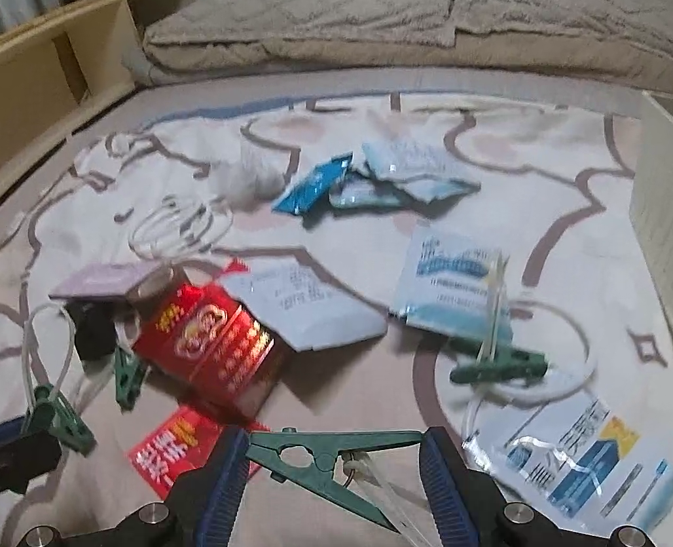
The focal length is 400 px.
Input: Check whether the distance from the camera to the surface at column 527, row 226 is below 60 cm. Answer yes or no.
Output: Yes
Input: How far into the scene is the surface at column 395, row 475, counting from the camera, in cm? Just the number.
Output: 16
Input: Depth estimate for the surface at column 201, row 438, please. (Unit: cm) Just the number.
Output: 19
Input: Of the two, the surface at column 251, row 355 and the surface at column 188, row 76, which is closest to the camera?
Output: surface at column 251, row 355
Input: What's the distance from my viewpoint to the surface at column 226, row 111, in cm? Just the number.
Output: 56
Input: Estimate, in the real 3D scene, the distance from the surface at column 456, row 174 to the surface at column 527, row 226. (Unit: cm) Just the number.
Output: 8
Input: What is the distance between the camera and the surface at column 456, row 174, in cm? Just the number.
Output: 33
